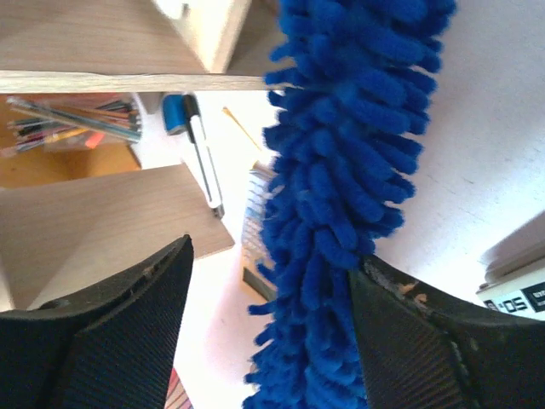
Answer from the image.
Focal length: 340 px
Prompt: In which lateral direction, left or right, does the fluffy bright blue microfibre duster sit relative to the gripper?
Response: right

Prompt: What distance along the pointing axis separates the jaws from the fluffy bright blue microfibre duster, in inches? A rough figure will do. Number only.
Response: 1

